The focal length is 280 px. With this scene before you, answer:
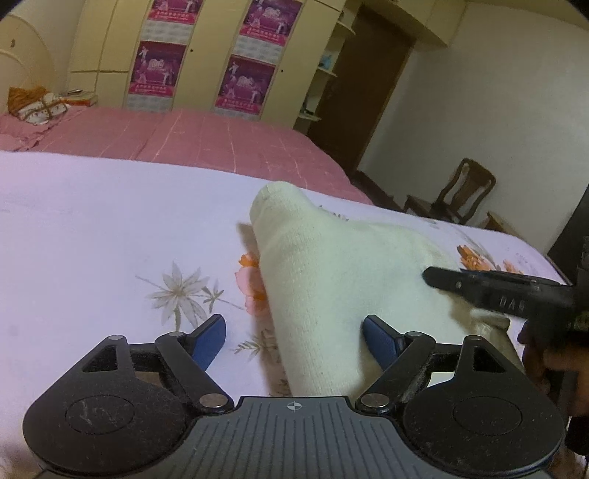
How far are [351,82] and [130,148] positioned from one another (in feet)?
8.153

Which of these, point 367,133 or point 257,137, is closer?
point 257,137

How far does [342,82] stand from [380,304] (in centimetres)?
300.4

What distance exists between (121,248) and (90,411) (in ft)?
0.445

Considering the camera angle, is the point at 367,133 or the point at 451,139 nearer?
the point at 451,139

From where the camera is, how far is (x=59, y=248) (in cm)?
13.4

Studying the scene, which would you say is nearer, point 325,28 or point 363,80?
point 325,28

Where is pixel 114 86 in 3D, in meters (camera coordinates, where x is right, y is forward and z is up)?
(-1.367, 1.495, 1.289)

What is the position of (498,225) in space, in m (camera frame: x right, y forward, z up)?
(1.422, 1.537, 0.208)

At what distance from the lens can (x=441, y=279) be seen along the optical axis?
9.05 inches

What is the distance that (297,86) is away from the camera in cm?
203.1

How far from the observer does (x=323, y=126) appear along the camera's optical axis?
2777mm

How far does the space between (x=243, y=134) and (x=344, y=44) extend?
187.9 centimetres

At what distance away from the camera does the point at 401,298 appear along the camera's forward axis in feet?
0.615

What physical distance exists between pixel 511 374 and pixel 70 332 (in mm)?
186

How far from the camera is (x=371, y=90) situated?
2638 millimetres

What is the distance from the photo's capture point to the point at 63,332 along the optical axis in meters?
0.101

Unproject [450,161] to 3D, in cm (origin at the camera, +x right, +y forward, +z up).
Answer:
(147.2, 221.2, 88.3)

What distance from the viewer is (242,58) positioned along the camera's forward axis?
1.731m

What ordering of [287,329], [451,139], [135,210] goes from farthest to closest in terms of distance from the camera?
1. [451,139]
2. [135,210]
3. [287,329]

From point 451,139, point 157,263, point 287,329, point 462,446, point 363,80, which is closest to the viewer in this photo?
point 462,446

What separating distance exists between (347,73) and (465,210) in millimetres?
1821

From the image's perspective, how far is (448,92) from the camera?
2.114m
